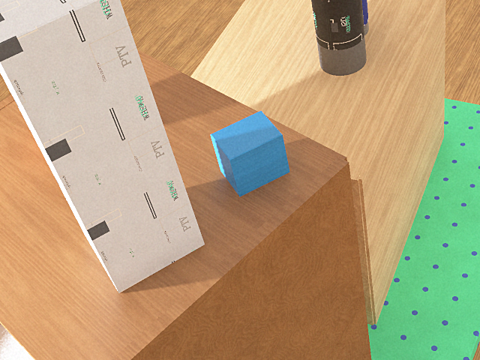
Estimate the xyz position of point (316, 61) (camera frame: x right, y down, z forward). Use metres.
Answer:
(0.099, -0.154, 0.960)

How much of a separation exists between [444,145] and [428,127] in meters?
0.135

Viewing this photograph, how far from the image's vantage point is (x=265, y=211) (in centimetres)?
54.7

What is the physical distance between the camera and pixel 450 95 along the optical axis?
2399mm

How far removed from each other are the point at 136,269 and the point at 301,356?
21.0 centimetres

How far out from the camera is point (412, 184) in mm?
1057

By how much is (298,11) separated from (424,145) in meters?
0.272

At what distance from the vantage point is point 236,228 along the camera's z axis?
0.541 meters

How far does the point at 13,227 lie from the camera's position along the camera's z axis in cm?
58.6

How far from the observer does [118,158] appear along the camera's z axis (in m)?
0.450

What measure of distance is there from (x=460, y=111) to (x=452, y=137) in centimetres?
6.7

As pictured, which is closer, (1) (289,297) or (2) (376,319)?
(1) (289,297)

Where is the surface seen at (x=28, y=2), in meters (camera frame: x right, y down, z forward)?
(-0.113, -0.095, 0.395)

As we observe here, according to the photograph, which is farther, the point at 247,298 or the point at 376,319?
the point at 376,319

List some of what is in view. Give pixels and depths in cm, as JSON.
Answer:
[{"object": "block", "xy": [250, 153], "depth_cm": 54.0}]

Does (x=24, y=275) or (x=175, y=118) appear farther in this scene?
(x=175, y=118)

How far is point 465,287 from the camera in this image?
101.4cm

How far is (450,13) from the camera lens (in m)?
2.708
